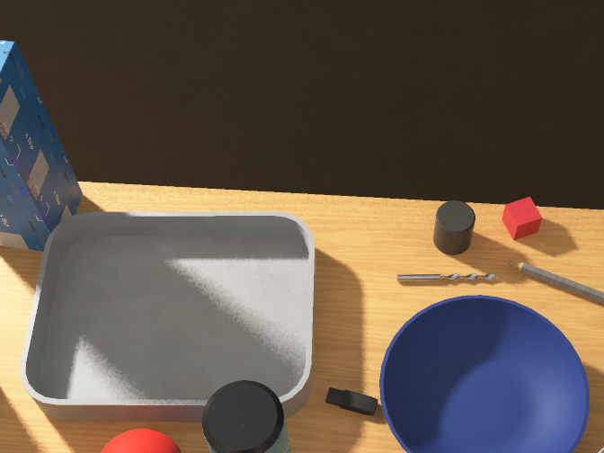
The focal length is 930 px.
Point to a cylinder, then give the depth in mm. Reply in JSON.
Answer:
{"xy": [454, 227], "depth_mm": 775}

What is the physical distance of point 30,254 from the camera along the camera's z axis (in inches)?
32.61

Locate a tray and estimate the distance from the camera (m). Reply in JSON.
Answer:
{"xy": [170, 314], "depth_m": 0.786}

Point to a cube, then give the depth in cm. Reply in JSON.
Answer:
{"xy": [521, 218], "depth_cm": 79.4}

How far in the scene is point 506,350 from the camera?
0.745 m

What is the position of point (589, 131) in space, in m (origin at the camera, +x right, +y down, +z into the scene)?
(0.379, -0.125, 1.217)

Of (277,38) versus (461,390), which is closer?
(461,390)

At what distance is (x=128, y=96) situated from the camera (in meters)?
1.253

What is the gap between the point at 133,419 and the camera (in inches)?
28.89

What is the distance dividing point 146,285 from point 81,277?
0.059 m

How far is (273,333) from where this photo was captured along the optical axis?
30.33 inches

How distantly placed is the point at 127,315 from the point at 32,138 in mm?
165

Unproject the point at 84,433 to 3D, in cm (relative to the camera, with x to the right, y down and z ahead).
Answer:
(-17.1, 16.3, 73.6)

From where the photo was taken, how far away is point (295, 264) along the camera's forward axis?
0.805m

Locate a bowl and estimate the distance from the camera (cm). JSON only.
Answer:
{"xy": [484, 380], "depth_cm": 73.7}

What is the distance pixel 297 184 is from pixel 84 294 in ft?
2.055

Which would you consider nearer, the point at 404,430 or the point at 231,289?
the point at 404,430

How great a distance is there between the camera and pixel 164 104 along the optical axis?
126.0 cm

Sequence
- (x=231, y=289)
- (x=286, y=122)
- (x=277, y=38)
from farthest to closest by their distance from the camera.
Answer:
(x=286, y=122)
(x=277, y=38)
(x=231, y=289)

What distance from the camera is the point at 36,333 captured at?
29.78 inches

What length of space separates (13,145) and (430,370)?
368mm
